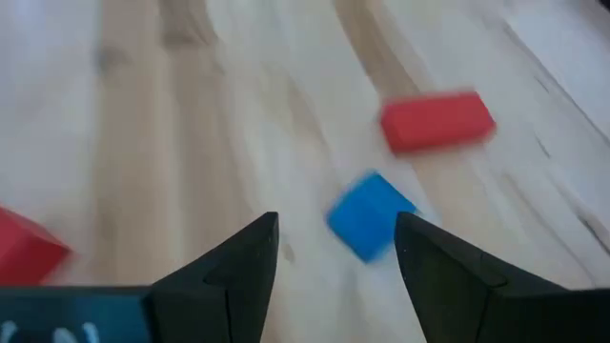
Q1. how long is the red bar at column 438, row 118
Measure in cm.
A1. about 6.1 cm

Q2. I'm curious how wide the red bar at column 438, row 118 is. Measure in cm.
A2. about 3.2 cm

Q3. which of the red bar at column 438, row 118 and the blue cube at column 371, row 214 does the camera see from farther away
A3. the red bar

